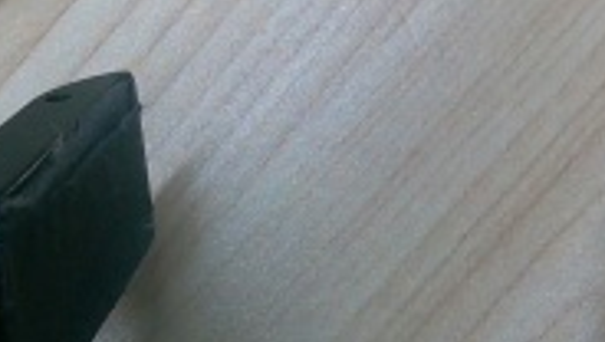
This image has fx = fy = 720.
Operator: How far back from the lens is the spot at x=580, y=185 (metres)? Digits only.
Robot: 0.099
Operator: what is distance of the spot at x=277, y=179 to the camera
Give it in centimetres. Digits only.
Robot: 10.5
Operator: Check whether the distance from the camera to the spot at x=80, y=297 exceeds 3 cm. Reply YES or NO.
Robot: YES
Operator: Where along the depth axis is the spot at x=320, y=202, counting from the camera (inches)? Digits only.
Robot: 4.0
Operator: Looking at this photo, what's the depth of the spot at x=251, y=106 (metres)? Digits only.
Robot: 0.109
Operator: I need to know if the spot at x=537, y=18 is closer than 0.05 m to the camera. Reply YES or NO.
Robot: NO
